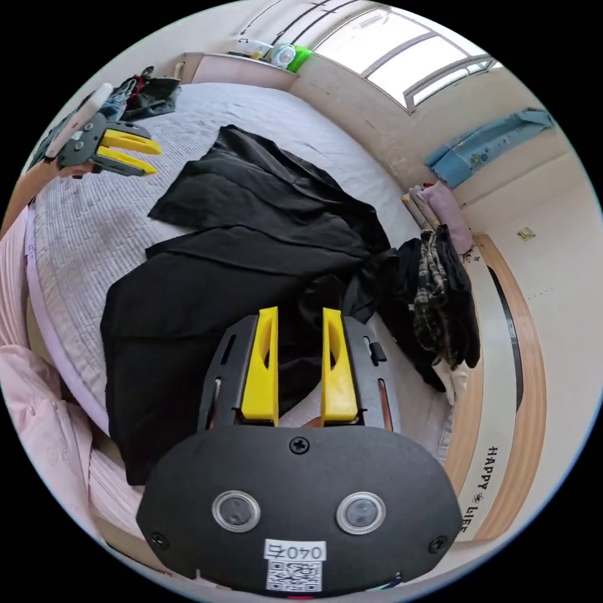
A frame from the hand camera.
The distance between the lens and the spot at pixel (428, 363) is 551 mm.
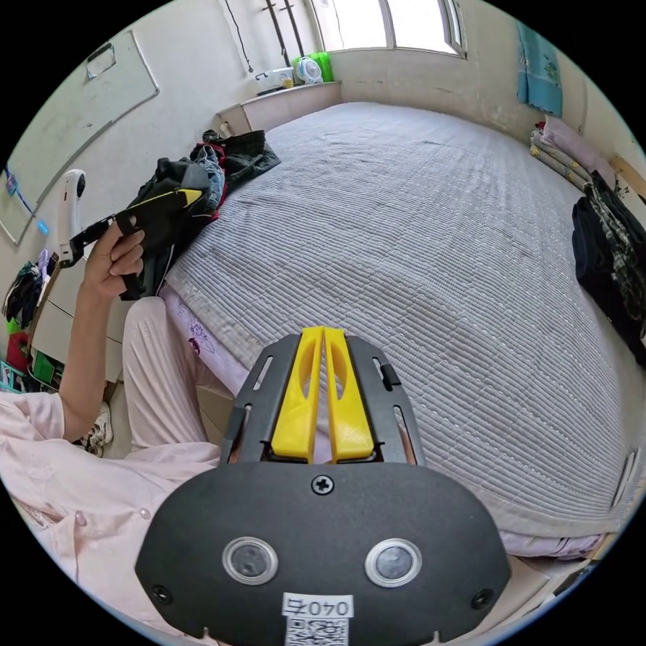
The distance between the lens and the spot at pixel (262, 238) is 463 mm.
